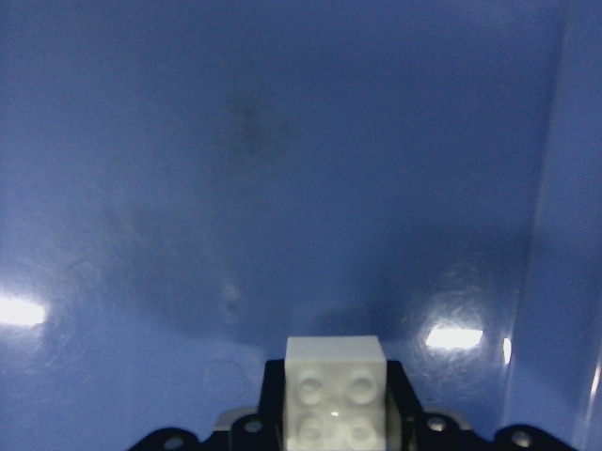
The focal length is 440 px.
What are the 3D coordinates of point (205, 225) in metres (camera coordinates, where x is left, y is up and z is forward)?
(0.037, 0.001, 0.163)

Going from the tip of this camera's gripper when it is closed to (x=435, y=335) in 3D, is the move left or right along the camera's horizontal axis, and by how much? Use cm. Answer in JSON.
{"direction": "right", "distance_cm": 3.7}

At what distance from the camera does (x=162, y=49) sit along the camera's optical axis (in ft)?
0.507

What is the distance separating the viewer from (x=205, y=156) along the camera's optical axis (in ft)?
0.522

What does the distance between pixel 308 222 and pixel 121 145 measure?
7.4 centimetres

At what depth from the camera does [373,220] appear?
0.160 meters

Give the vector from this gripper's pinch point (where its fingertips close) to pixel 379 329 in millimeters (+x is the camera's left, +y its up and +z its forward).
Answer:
(-16, 19, 5)

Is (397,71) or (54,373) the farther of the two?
(54,373)

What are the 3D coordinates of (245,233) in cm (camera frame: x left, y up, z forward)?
(2.2, -0.2, 16.2)

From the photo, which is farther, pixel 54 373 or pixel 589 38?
pixel 54 373

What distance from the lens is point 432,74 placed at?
0.152 meters

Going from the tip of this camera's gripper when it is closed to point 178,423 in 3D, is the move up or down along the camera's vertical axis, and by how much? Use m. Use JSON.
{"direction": "down", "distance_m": 0.021}

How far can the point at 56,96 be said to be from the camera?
0.158 meters

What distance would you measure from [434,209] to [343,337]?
0.056 m

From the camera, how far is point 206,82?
0.510 ft

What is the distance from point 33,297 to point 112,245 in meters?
0.039

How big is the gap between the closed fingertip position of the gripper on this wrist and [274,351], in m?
0.027

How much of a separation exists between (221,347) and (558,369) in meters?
0.122

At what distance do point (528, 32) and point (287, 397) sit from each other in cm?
14.7

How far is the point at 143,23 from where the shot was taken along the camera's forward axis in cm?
15.4

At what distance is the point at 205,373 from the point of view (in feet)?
0.562

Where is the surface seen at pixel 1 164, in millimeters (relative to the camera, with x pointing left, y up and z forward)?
(113, 23, 162)

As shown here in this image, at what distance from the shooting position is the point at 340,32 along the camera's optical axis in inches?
5.97

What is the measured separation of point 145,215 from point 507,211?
0.437 feet
